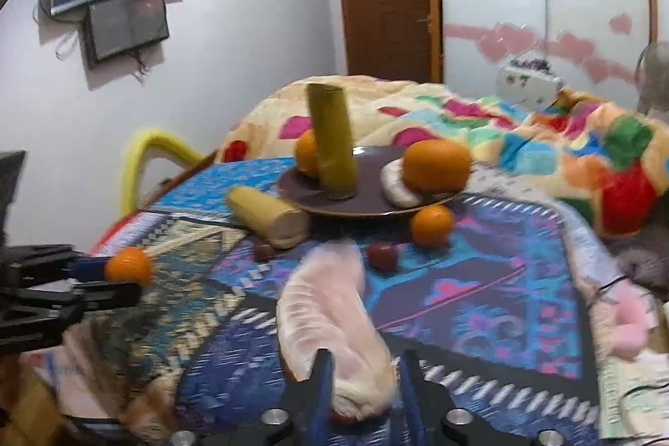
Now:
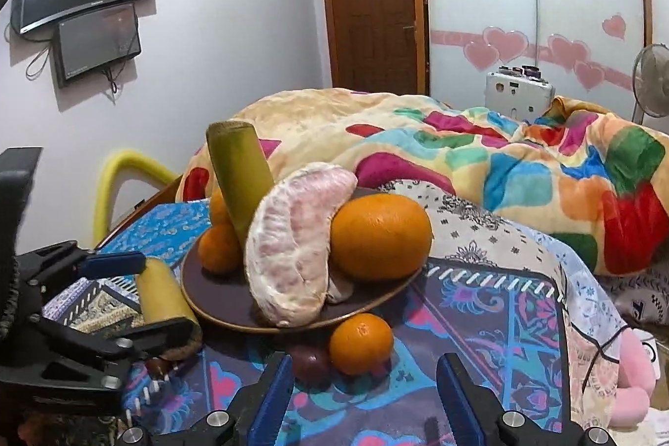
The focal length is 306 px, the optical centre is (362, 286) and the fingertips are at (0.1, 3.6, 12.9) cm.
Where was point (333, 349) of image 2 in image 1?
[414, 226]
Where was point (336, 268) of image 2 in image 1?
[408, 184]
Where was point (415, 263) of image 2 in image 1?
[463, 182]
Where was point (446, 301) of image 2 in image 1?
[481, 215]
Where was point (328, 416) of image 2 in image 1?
[414, 271]
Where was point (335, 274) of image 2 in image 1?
[407, 188]
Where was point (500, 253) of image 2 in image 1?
[517, 191]
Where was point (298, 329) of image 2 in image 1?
[390, 214]
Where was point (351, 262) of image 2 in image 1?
[422, 178]
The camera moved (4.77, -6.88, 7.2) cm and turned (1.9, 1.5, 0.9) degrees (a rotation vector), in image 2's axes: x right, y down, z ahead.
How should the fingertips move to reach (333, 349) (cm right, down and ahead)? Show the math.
Match in image 1: (414, 226)
Lens distortion: small
With the camera's turn undone = (414, 226) rotated by (-1.9, -1.5, -0.9) degrees = (405, 236)
Disparity in y = 236 - 349 = -113 px
Pixels from centre = 236 - 286 = -50 px
Depth = (focal length · move down - pixels from centre · move ahead) / disparity = (306 · (-6.88) - (-50) · 7.2) / (-113) = (-2105.28 - (-360)) / (-113) = -1745.28 / (-113) = 15.4 cm
Right of the camera = (x - centre x) · depth / focal length = (333 - 362) · 15.4 / 306 = -1.5 cm
Down from the camera = (y - centre y) · depth / focal length = (349 - 286) · 15.4 / 306 = 3.2 cm
From the fingertips = (right, down, depth) - fingertips = (-1.5, 3.2, 15.4) - (0.1, 3.6, 12.9) = (-1.6, -0.4, 2.5) cm
Would the fingertips close on that exact spot? no
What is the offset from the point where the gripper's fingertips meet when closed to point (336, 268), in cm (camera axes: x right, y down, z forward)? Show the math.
Match in image 1: (408, 184)
Lens distortion: too large to triangulate
Depth by eye ≈ 18.5 cm
Right of the camera = (x - centre x) · depth / focal length = (336 - 362) · 18.5 / 306 = -1.6 cm
Down from the camera = (y - centre y) · depth / focal length = (268 - 286) · 18.5 / 306 = -1.1 cm
From the fingertips = (right, down, depth) - fingertips = (-1.6, -1.1, 18.5) - (0.1, 3.6, 12.9) = (-1.7, -4.7, 5.6) cm
Would the fingertips close on that exact spot? no
